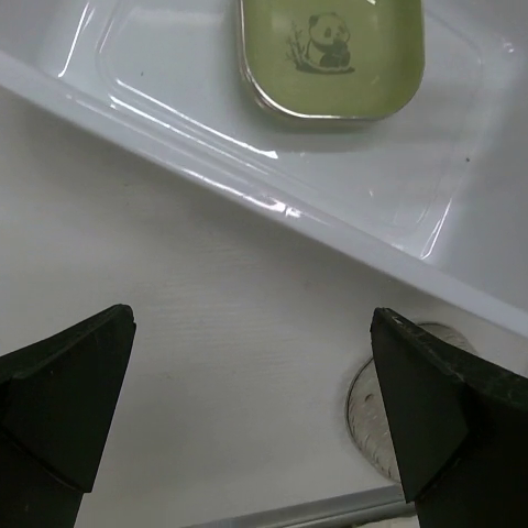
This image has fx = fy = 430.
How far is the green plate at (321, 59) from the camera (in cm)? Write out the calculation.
Physical span ≈ 14.3 cm
Edges: (241, 59), (424, 59)
Span in pixels = 424 - 241 = 183 px
Distance = focal length * physical span / span in pixels = 430 * 14.3 / 183 = 33.6 cm
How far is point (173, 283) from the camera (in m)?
0.35
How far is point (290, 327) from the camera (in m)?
0.38
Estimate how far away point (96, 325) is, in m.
0.12
